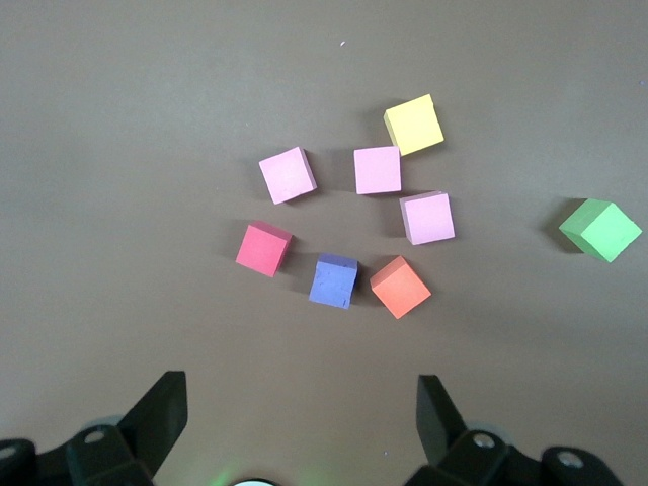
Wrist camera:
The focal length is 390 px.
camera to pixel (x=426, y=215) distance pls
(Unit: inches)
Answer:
21in
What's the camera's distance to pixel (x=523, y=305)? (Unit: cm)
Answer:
62cm
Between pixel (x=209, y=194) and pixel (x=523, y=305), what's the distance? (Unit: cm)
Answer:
53cm
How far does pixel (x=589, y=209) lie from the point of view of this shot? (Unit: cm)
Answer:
55cm
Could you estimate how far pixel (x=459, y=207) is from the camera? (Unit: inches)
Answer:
23in
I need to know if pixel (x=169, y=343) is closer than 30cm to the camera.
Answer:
no
